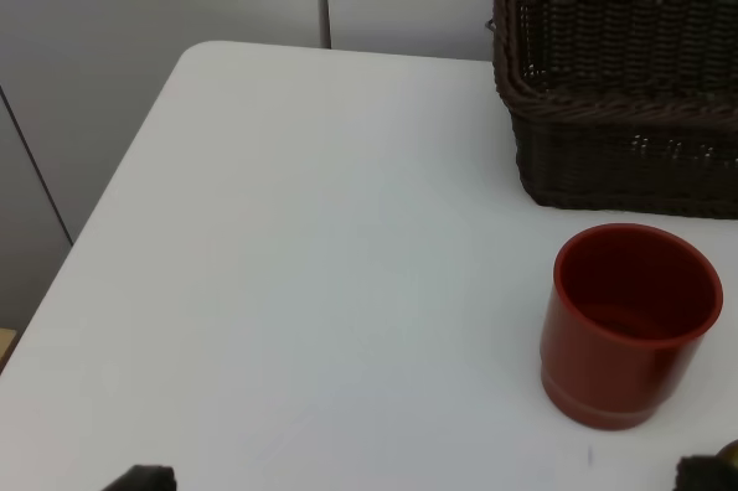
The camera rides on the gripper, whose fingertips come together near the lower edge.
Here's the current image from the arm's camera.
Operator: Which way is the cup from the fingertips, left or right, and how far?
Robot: right by 12.9 cm
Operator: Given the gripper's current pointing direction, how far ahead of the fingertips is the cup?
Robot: 29.0 cm
